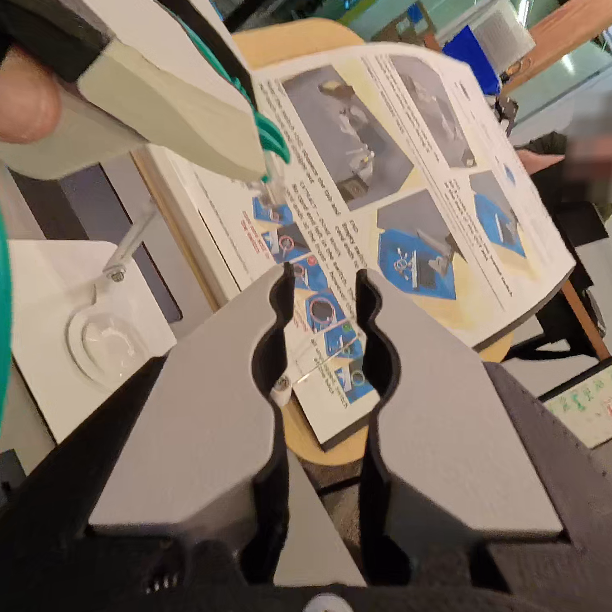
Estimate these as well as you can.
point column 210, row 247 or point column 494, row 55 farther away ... point column 494, row 55
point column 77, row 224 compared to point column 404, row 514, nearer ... point column 404, row 514
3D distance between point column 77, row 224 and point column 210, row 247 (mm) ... 238
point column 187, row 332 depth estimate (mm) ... 525
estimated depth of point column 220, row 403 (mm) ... 84
